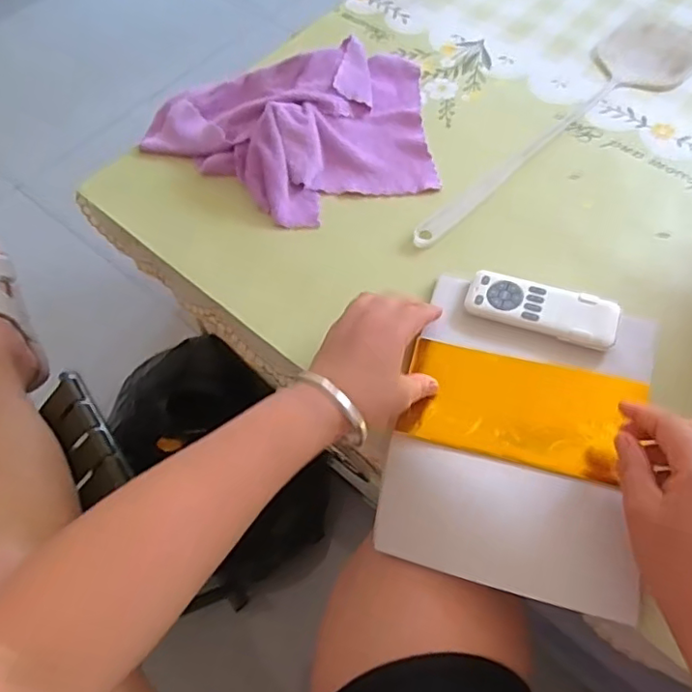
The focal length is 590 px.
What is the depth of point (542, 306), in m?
0.494
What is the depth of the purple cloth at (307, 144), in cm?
61.3
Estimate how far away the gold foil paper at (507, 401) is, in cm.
46.4
